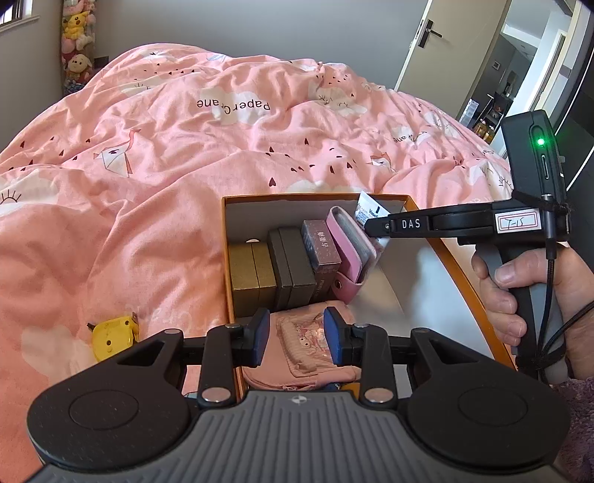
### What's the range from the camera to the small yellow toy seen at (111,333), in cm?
21 cm

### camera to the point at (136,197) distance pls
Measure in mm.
308 mm

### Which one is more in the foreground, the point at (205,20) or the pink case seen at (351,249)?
The pink case seen at (351,249)

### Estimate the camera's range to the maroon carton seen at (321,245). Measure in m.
0.26 m

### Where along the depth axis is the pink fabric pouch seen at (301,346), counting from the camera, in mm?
239 mm

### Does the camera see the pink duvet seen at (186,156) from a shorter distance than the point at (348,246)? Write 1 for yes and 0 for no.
0

